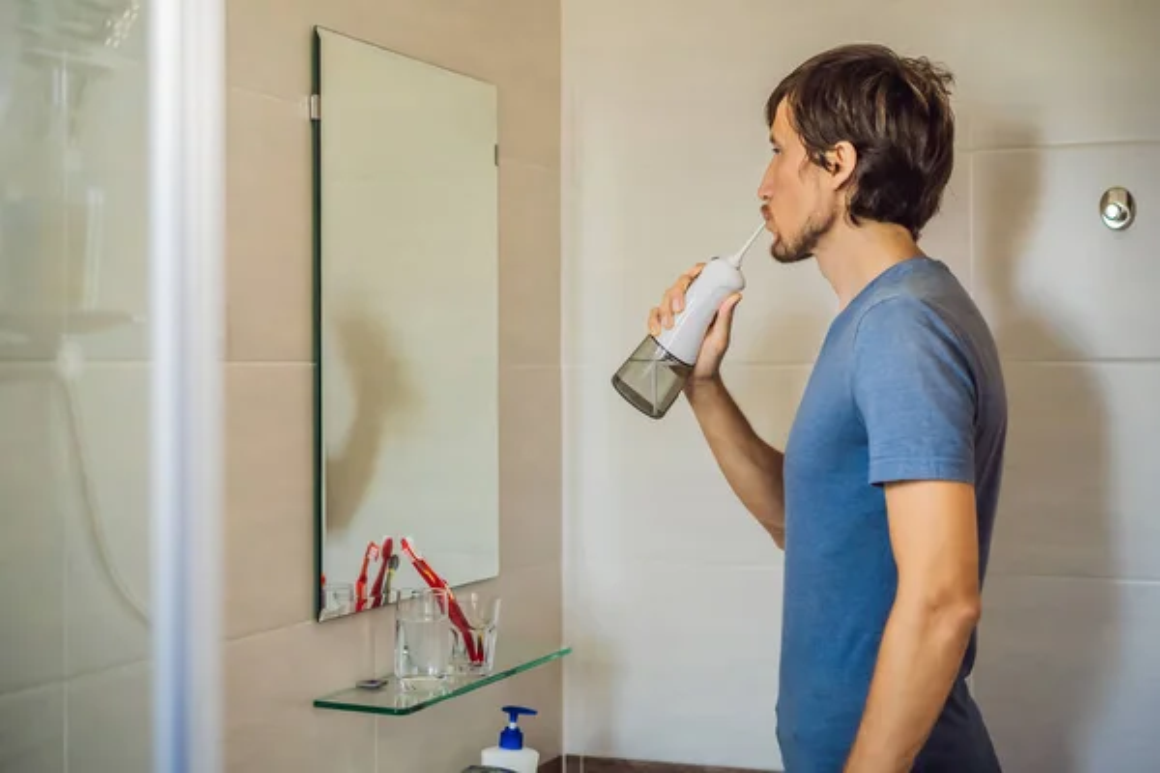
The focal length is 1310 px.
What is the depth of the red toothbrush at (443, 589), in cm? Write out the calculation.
Edge pixels: (406, 538), (482, 664)
Real size parallel to the image plane ≈ 18.1 cm
Size in pixels = √((482 - 406)² + (664 - 538)²) = 147 px
Distance = focal length × real size / size in pixels = 1310 × 18.1 / 147 = 161.3 cm
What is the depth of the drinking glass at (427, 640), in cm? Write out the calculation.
Edge pixels: (424, 590), (423, 689)
Real size parallel to the image plane ≈ 11.8 cm
Size in pixels = √((424 - 423)² + (689 - 590)²) = 99 px
Distance = focal length × real size / size in pixels = 1310 × 11.8 / 99 = 156.1 cm
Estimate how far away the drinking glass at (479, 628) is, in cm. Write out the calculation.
Edge pixels: (476, 592), (471, 673)
Real size parallel to the image plane ≈ 9.9 cm
Size in pixels = √((476 - 471)² + (673 - 592)²) = 81 px
Distance = focal length × real size / size in pixels = 1310 × 9.9 / 81 = 160.1 cm
